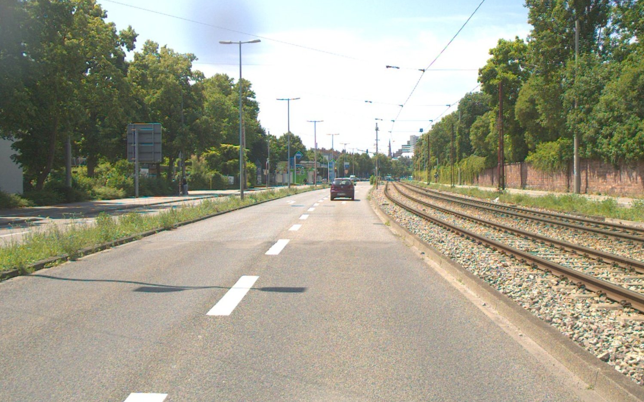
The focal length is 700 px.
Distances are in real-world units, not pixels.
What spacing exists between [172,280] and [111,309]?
100 inches

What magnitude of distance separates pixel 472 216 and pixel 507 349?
20249 mm

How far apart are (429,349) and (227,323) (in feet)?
7.49

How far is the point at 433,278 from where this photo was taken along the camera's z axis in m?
10.7

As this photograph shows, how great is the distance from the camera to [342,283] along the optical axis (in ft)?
33.7

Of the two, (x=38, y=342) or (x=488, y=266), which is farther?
(x=488, y=266)

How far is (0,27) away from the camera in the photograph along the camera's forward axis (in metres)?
39.8

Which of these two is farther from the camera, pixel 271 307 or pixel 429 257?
pixel 429 257

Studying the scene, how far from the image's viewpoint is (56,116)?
38.3 meters

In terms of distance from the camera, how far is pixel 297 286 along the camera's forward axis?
33.3 ft

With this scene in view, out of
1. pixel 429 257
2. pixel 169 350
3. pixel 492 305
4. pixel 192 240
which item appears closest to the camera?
pixel 169 350

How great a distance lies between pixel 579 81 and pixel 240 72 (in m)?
19.8

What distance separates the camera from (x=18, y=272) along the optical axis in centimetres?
1091

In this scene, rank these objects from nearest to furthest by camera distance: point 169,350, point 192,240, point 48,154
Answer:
1. point 169,350
2. point 192,240
3. point 48,154

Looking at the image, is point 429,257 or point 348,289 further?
point 429,257

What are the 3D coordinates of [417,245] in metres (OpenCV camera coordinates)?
(2.16, 0.96, 15.65)

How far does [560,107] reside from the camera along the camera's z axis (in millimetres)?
44312

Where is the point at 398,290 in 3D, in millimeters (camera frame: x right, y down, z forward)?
(1062, 1190, 9660)

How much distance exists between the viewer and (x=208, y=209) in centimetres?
2957

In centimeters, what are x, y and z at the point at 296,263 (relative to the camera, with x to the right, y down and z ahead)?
(-47, 111, 1296)

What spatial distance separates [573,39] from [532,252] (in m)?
33.9

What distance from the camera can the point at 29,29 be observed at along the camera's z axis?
3445 cm

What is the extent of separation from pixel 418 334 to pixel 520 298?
6.80 feet
